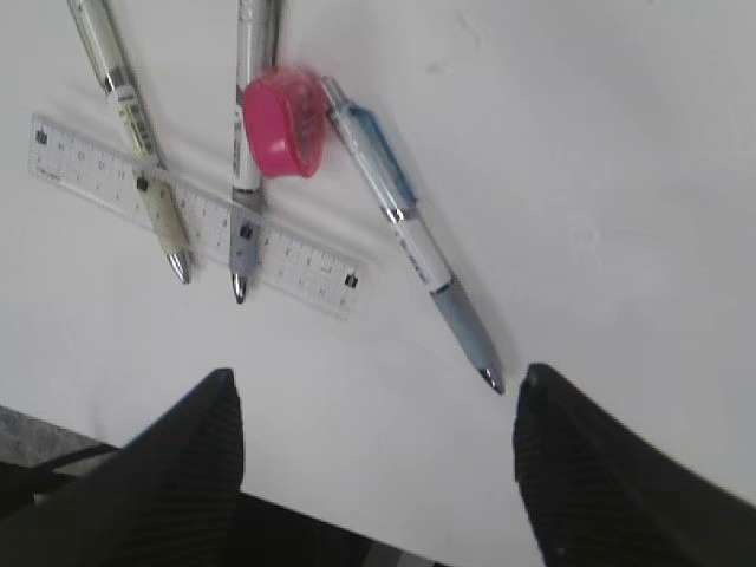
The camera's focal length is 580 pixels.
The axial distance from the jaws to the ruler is 126 mm.
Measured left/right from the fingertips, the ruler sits 30 mm left.
